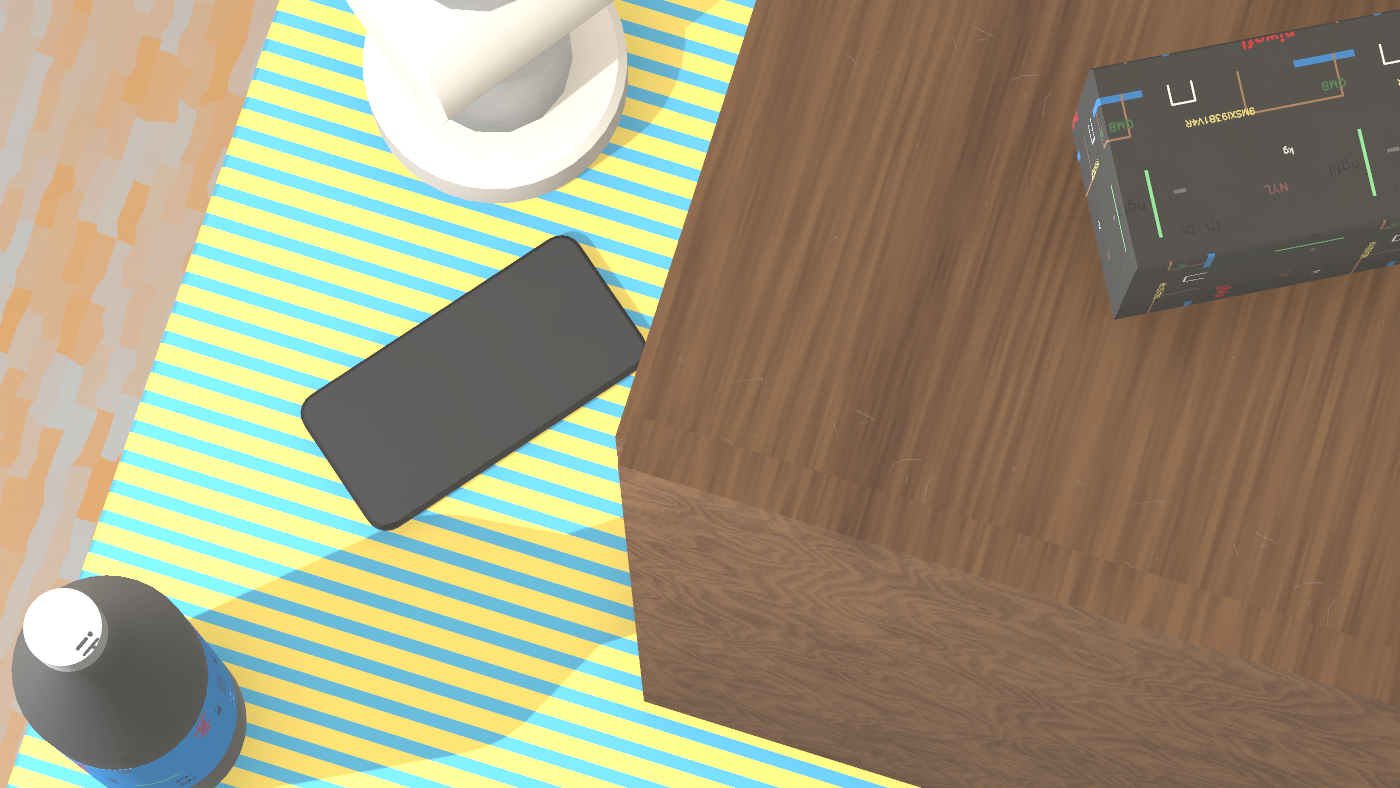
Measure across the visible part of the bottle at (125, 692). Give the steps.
Real span ≈ 7.3 cm
Opposite edges: (64, 754), (192, 626)
Span in pixels = √((192 − 64)² + (754 − 626)²) = 181 px
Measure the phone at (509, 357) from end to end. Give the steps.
Real span ≈ 15.0 cm
Opposite edges: (336, 472), (611, 291)
Span in pixels = √((611 − 336)² + (472 − 291)²) = 329 px
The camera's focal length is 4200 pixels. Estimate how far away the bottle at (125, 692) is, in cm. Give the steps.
Distance = focal length × real span / span in pixels = 4200 × 7.3 / 181 = 169.4 cm
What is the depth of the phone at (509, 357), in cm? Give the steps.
Distance = focal length × real span / span in pixels = 4200 × 15.0 / 329 = 191.5 cm
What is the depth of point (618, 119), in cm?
193.8
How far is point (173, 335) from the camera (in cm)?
192.9
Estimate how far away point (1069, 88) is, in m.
1.341
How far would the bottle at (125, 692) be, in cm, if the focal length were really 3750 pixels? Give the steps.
Distance = focal length × real span / span in pixels = 3750 × 7.3 / 181 = 151.2 cm
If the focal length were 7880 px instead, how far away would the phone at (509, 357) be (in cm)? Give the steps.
Distance = focal length × real span / span in pixels = 7880 × 15.0 / 329 = 359.3 cm
